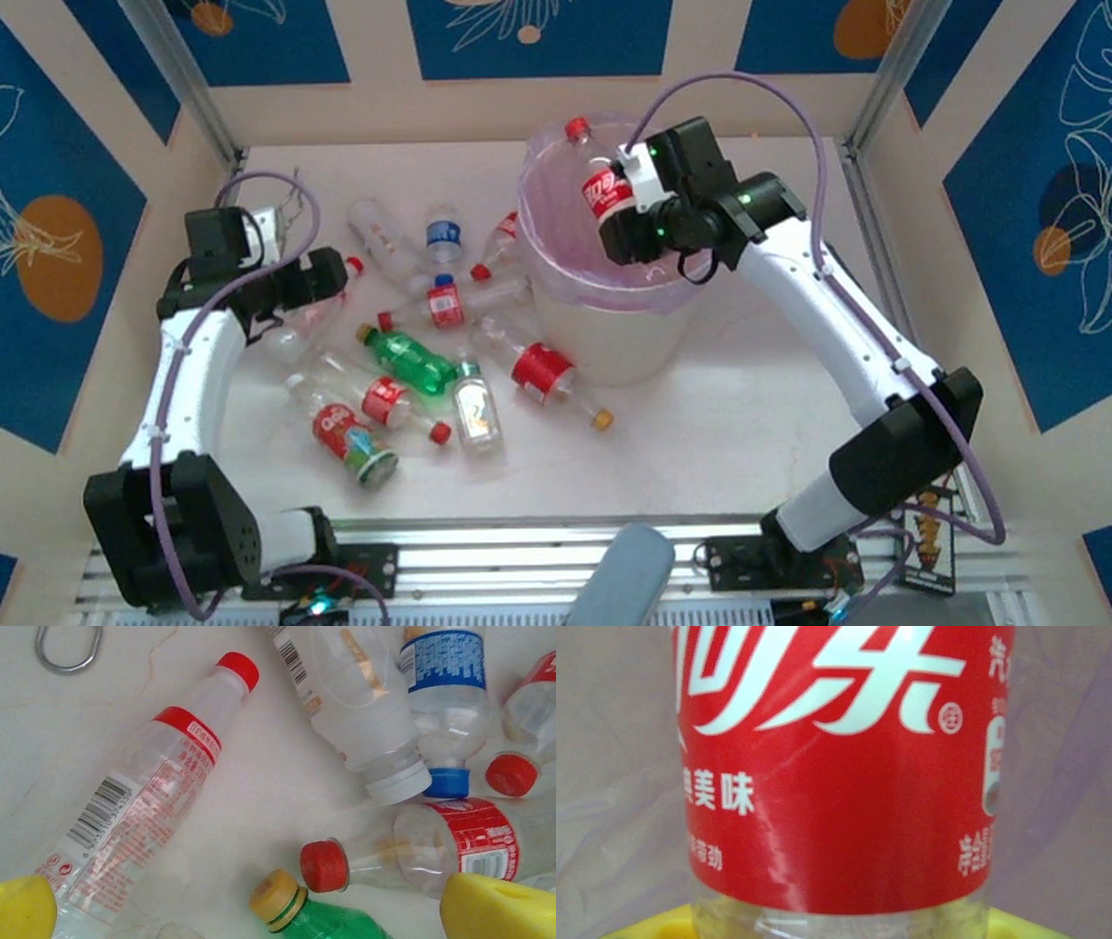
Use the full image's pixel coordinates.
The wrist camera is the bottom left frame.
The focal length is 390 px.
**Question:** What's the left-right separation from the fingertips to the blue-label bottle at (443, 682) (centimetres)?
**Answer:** 13 centimetres right.

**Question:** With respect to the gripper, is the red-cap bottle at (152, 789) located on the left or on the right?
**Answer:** Left.

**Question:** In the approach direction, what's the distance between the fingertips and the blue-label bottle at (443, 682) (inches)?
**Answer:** 7 inches.

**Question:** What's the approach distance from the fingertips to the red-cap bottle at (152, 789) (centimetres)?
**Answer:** 10 centimetres.

